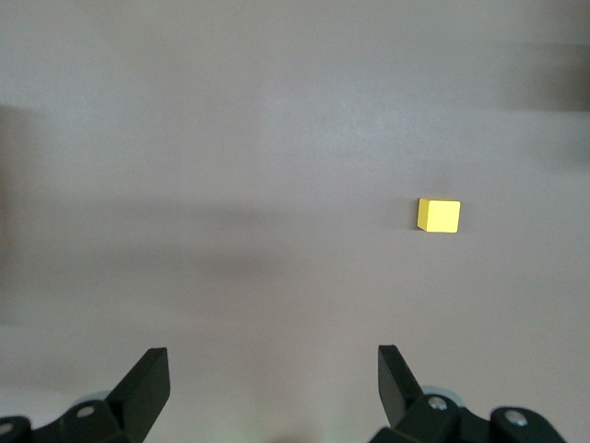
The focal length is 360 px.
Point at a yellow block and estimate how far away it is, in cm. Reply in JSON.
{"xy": [437, 212], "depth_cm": 56.1}
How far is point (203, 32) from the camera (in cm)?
56.2
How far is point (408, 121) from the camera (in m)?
0.58
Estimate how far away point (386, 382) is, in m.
0.14
